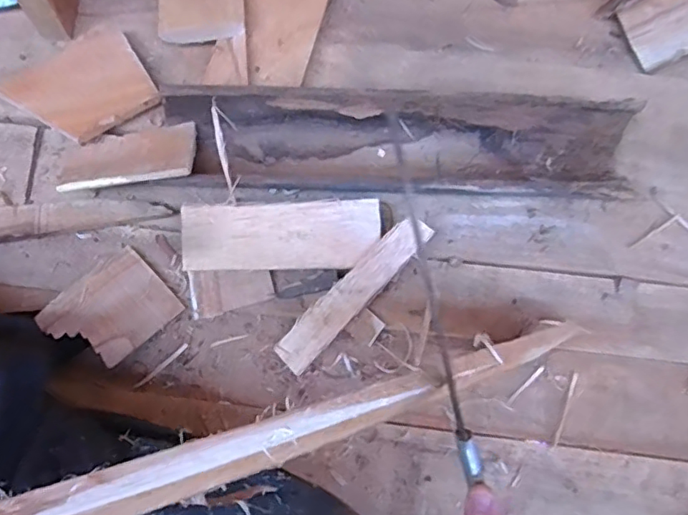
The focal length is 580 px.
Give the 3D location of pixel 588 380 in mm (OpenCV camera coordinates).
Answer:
(217, 113, 555)

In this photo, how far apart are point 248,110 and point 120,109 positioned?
0.13 m

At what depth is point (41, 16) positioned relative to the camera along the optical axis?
1.748ft

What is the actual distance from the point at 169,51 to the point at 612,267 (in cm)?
48.0

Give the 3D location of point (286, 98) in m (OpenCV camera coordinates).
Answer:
(-0.055, -0.145, 0.536)

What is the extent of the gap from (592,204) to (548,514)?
0.29 metres

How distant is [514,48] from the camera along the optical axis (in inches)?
25.09

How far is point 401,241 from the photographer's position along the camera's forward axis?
531 millimetres

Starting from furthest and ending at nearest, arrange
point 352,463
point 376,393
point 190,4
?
point 190,4
point 352,463
point 376,393

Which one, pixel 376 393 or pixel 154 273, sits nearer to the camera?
pixel 376 393

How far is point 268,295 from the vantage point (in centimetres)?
53.0

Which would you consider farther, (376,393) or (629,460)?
(629,460)

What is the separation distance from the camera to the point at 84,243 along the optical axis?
0.53m

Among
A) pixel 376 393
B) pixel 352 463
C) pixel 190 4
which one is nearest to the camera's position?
pixel 376 393

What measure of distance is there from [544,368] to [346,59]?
0.36 metres

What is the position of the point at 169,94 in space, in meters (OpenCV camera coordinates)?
(-0.161, -0.149, 0.520)

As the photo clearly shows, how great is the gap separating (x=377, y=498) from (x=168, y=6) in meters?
0.51

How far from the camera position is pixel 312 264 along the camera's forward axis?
53.4cm

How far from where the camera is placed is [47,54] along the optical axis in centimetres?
57.1

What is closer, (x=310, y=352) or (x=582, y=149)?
(x=310, y=352)

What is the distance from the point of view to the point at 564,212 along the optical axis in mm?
594

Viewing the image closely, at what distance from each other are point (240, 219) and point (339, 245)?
94 mm

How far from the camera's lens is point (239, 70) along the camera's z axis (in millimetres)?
573
